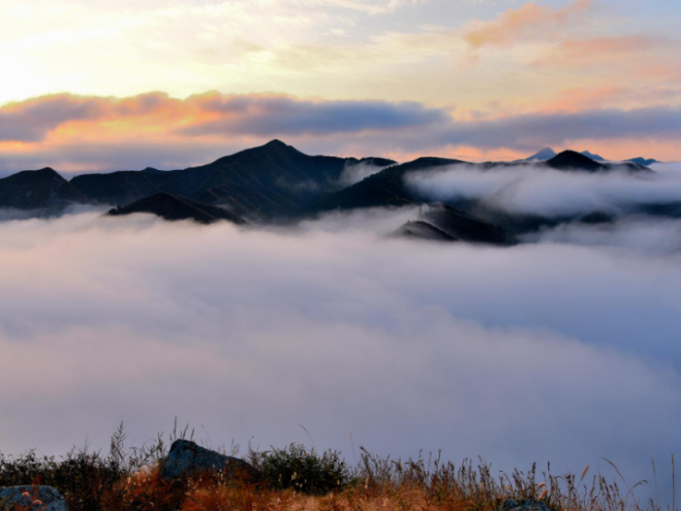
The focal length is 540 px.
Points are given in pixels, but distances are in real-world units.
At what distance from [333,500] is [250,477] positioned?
13.5 feet

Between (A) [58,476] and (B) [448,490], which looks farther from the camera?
(A) [58,476]

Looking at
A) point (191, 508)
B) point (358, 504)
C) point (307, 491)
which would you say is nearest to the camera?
point (358, 504)

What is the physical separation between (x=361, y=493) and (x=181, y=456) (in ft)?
13.9

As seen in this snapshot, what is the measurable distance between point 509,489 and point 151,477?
6.51m

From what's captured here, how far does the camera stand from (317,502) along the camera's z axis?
27.7 ft

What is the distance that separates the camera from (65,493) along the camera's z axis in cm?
924

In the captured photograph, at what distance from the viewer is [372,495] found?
8702mm

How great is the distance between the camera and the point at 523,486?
338 inches

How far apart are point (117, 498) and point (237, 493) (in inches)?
78.1

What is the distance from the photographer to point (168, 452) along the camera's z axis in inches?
449

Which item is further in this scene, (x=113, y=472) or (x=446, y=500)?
(x=113, y=472)

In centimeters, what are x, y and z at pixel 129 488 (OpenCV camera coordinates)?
(-371, 410, 941)

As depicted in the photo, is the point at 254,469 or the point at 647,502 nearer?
the point at 647,502

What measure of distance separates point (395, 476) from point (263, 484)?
2564 mm

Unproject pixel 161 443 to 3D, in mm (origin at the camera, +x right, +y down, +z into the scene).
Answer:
(-3995, 4215, 11984)

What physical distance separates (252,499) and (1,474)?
7285 mm

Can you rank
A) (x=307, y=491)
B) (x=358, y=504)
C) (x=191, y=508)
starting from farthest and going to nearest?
(x=307, y=491) > (x=191, y=508) > (x=358, y=504)

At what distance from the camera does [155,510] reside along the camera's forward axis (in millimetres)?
8943

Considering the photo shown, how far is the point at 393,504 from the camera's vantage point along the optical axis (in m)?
7.61

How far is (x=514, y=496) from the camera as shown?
7.43 metres

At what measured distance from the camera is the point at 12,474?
11791 millimetres

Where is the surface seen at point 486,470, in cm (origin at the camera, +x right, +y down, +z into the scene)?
(240, 356, 883)
